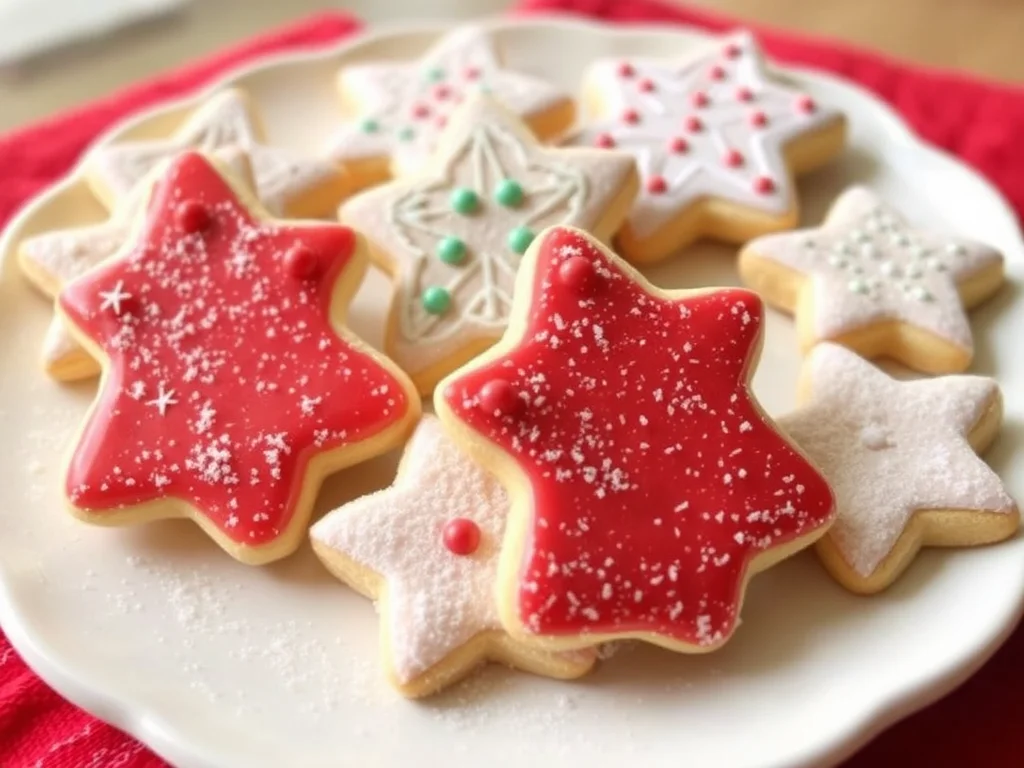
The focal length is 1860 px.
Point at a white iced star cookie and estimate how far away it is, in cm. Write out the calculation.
Pixel: (477, 230)
Endpoints: (385, 345), (557, 148)
Apparent size = sqrt((557 - 385)^2 + (345 - 148)^2) = 262 px
Actual size ≈ 5.9 cm
Depth = focal length * actual size / apparent size = 1860 * 5.9 / 262 = 41.9 cm
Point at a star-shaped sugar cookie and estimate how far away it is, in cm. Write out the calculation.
Pixel: (628, 455)
Endpoints: (557, 227), (692, 651)
Apparent size = sqrt((692 - 557)^2 + (651 - 227)^2) = 445 px
Actual size ≈ 8.8 cm
Depth = focal length * actual size / apparent size = 1860 * 8.8 / 445 = 36.8 cm
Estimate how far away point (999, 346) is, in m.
0.424
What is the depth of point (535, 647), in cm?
36.0
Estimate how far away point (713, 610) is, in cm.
35.8
